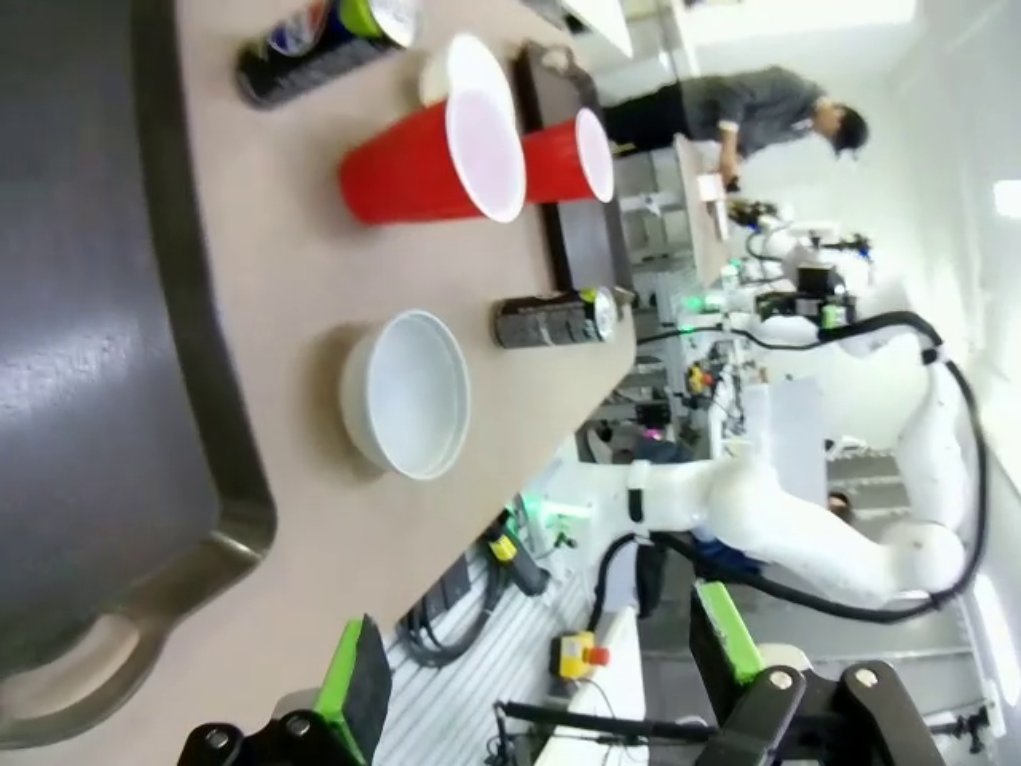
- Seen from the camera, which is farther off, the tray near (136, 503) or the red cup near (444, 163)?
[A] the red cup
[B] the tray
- A
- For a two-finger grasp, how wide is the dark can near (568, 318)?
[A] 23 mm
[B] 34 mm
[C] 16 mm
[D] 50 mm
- D
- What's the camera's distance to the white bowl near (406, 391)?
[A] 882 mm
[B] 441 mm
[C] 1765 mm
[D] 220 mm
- B
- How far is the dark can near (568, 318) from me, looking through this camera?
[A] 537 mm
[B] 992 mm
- A
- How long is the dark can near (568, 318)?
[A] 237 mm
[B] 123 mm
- B
